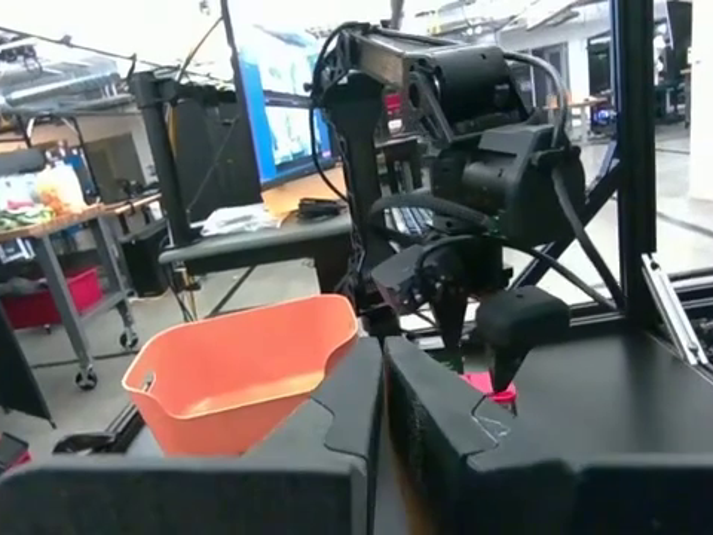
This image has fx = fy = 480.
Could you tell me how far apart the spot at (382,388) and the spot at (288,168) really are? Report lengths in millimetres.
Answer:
1197
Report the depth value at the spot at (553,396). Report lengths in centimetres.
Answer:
56.8
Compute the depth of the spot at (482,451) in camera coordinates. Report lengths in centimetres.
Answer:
5.9
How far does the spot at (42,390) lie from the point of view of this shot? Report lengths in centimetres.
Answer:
291.2
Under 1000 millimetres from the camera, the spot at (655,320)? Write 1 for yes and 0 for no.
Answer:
1
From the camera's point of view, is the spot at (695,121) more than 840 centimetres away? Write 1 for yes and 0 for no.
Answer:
0
